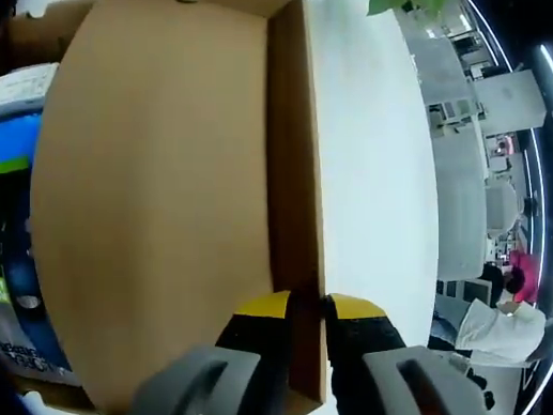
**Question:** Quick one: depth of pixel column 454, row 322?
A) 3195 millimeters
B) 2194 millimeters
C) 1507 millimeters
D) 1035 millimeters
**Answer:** D) 1035 millimeters

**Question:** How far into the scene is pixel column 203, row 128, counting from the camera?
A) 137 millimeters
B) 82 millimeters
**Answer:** A) 137 millimeters

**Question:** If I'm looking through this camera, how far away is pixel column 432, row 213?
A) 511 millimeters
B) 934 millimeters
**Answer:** A) 511 millimeters

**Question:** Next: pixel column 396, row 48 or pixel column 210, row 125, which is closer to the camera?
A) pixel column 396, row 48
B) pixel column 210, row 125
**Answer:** B) pixel column 210, row 125

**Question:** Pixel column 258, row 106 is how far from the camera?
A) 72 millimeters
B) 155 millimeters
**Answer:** B) 155 millimeters

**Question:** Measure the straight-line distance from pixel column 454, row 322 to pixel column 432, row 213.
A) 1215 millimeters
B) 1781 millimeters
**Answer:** A) 1215 millimeters

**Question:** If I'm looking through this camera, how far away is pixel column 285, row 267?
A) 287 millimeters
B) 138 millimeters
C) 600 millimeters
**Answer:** B) 138 millimeters

